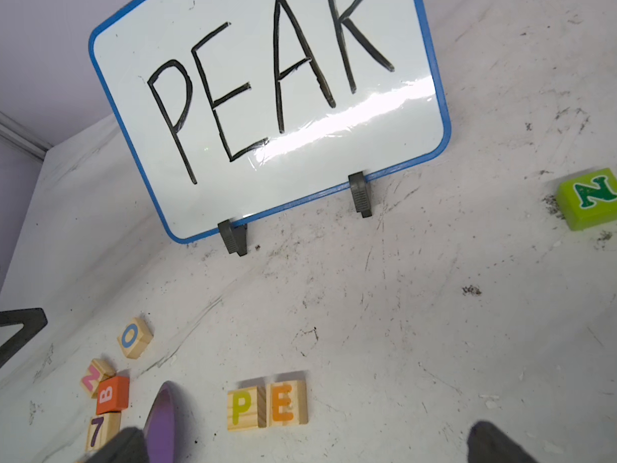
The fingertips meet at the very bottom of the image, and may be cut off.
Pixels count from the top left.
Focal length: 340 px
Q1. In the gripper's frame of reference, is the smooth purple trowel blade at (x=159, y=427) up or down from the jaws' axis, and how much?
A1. down 7.0 in

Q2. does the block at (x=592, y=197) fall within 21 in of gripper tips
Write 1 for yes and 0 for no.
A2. 1

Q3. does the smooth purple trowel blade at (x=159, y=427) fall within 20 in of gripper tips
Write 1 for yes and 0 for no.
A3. 1

